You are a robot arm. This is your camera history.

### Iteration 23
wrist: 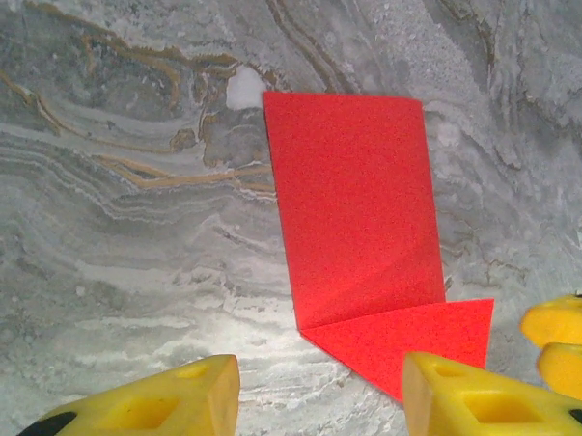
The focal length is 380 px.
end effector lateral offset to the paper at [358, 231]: right 0.019 metres

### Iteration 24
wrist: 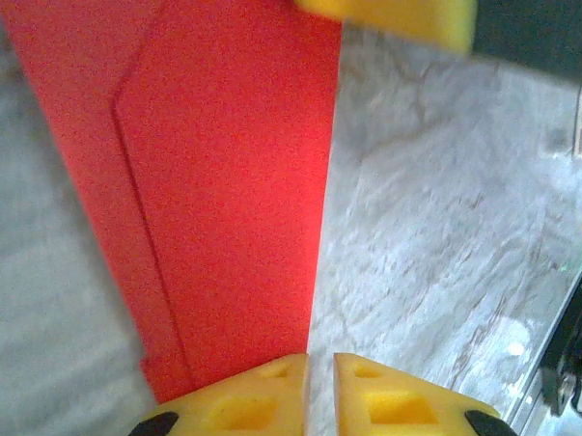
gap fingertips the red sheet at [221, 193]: 0.051 metres
